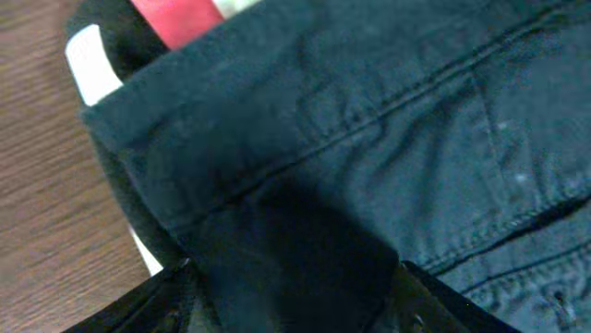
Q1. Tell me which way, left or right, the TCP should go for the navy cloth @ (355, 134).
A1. Right

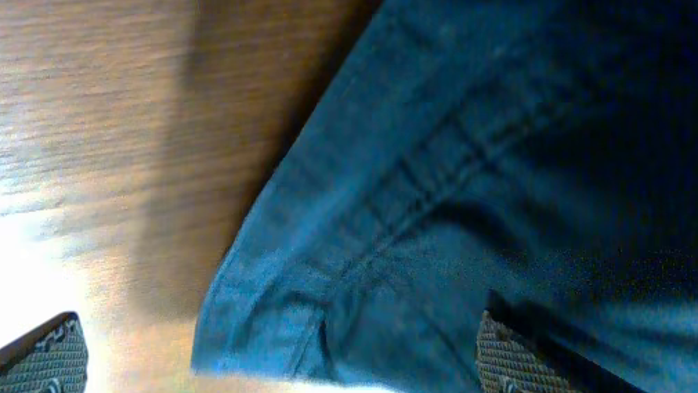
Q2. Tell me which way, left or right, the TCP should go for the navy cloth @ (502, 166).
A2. Right

